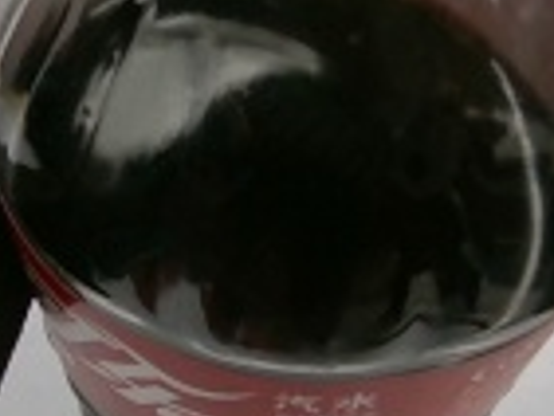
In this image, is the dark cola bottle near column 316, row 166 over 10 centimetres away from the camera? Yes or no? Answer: no
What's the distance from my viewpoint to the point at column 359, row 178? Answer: Looking through the camera, the point at column 359, row 178 is about 6.7 centimetres away.
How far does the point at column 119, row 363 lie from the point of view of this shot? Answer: Measured from the camera, the point at column 119, row 363 is 8.0 centimetres away.
